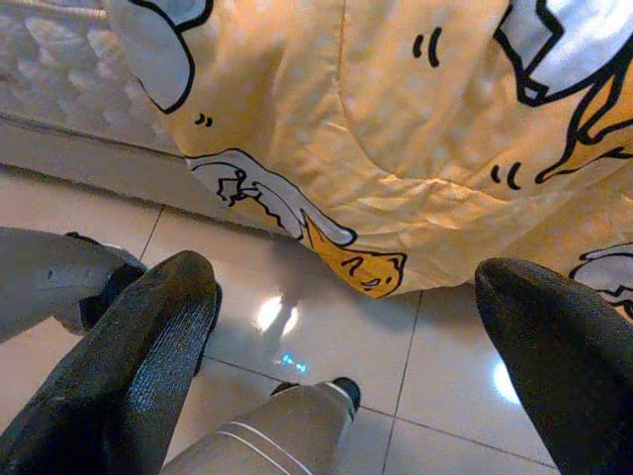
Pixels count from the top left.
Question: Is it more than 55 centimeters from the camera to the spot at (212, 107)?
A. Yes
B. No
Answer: B

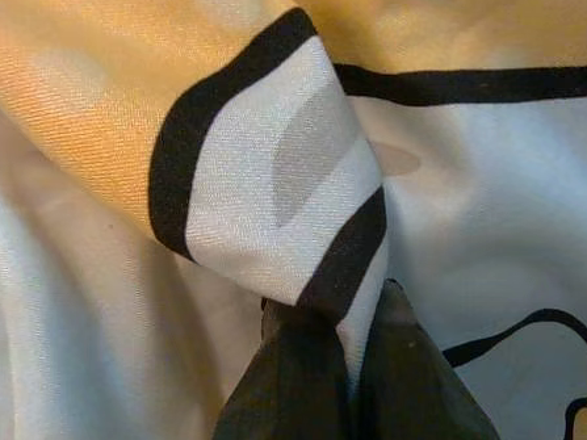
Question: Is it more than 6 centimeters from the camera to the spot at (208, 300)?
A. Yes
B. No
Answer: A

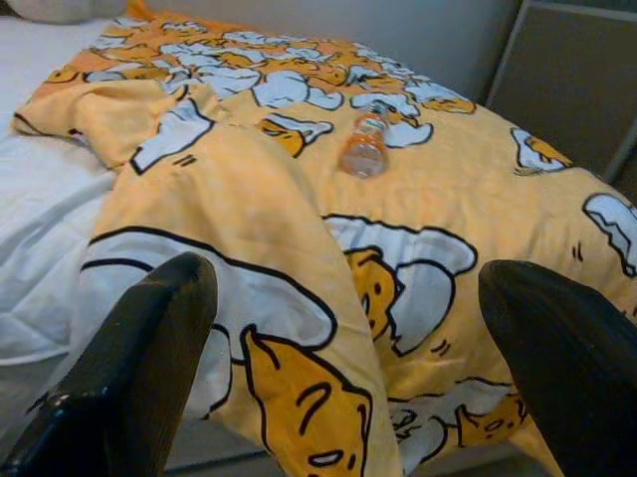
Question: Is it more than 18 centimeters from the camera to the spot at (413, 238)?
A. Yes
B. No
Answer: A

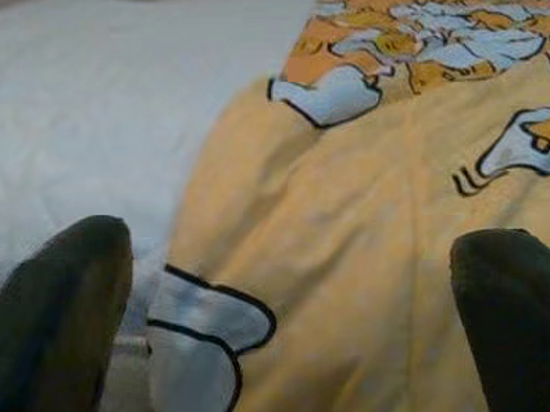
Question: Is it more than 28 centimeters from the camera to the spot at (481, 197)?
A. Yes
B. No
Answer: A

